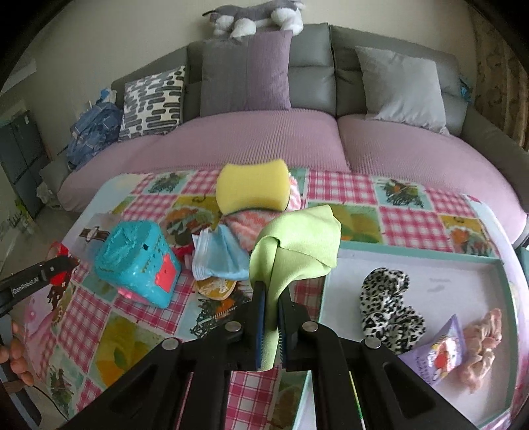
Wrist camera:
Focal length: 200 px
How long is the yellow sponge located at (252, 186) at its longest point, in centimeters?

approximately 9.7 cm

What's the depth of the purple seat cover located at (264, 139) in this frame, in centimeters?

approximately 52.6 cm

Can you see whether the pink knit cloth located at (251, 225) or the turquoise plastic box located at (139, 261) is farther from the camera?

the pink knit cloth

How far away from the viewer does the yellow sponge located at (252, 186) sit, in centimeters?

approximately 25.5 cm

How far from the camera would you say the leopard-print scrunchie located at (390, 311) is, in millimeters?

approximately 158 mm

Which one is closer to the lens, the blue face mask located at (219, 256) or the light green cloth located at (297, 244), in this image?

the light green cloth

